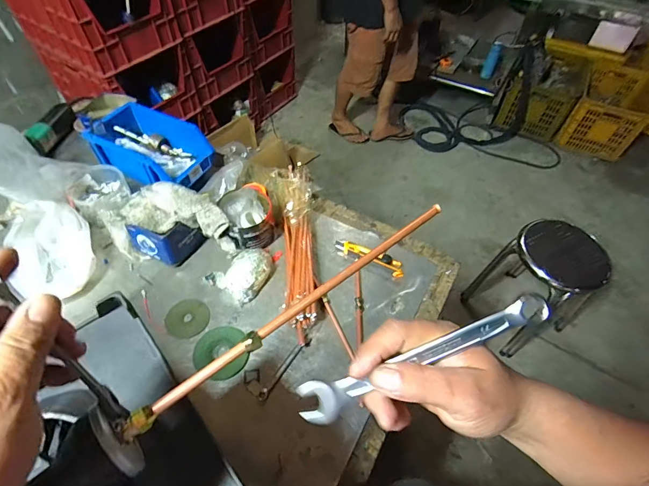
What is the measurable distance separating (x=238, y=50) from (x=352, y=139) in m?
0.801

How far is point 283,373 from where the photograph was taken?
645 millimetres

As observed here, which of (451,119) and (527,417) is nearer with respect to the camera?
(527,417)

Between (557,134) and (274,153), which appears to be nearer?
(274,153)

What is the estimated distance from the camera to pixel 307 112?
93.95 inches

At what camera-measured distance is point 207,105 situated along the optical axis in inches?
73.25

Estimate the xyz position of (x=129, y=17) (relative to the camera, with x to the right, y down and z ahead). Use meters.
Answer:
(-0.703, -0.811, 1.331)

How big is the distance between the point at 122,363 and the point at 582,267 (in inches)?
55.64

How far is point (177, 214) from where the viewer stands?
723mm

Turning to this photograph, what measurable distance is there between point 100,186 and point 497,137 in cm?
230.2

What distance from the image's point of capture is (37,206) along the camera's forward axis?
2.406 feet

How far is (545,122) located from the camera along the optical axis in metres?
2.252

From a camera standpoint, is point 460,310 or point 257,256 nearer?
point 257,256

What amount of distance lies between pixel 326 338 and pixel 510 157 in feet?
6.078

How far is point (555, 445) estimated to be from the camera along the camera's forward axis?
0.277 meters

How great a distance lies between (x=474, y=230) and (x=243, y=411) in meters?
1.485

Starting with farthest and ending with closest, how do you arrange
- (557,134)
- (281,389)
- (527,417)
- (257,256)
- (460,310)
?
(557,134) > (460,310) > (257,256) > (281,389) > (527,417)

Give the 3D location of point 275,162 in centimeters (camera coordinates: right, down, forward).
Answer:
(-25.2, -41.6, 191.8)

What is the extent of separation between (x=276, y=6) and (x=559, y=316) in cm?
204.8

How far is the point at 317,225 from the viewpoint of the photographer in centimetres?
86.0

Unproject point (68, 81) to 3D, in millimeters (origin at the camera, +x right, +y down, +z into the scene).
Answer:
(-1106, -697, 1598)

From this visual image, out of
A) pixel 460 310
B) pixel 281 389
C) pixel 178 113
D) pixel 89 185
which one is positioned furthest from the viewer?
pixel 178 113

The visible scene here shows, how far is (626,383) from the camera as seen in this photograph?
54.71 inches
